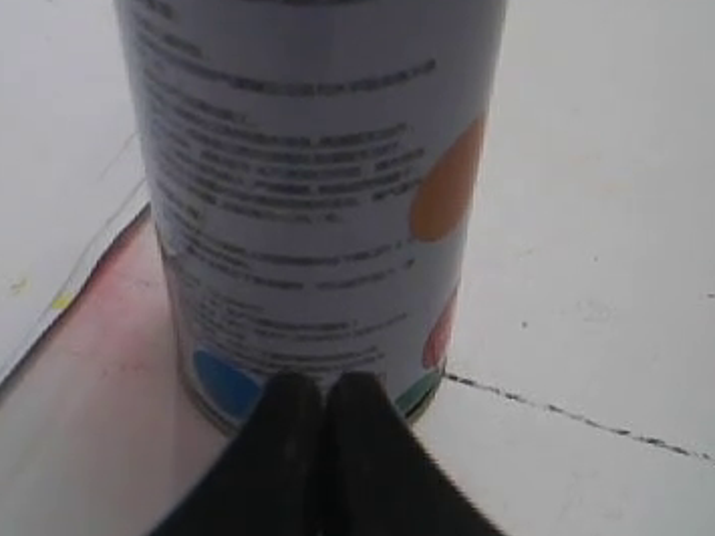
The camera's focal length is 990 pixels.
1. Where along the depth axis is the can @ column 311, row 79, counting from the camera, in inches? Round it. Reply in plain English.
From the viewpoint of this photo, the can @ column 311, row 79 is 5in away.
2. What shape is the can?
Cylindrical
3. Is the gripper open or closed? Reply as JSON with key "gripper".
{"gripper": "closed"}
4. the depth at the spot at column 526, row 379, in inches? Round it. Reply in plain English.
The spot at column 526, row 379 appears at a camera distance of 9in.
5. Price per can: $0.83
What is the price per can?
$0.83
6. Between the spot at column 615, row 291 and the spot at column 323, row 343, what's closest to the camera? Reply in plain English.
Comparing the spot at column 615, row 291 with the spot at column 323, row 343, the nearer to the camera is the spot at column 323, row 343.
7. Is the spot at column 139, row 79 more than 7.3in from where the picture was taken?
no
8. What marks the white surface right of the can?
A thin, dark, broken line
